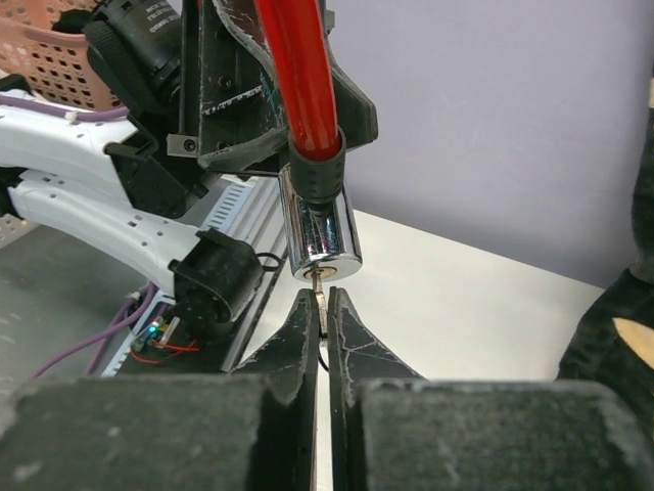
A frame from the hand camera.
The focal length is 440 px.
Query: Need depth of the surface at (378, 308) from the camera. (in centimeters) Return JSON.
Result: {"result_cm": 60.7}
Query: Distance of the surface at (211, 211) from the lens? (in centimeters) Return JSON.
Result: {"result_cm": 67.3}
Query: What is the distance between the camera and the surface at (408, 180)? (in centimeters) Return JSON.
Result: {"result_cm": 70.1}
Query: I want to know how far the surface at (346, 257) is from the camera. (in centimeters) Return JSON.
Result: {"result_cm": 14.3}
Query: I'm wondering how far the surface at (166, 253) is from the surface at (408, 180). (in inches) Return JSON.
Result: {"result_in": 16.0}
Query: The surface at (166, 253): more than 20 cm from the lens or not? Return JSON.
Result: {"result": true}
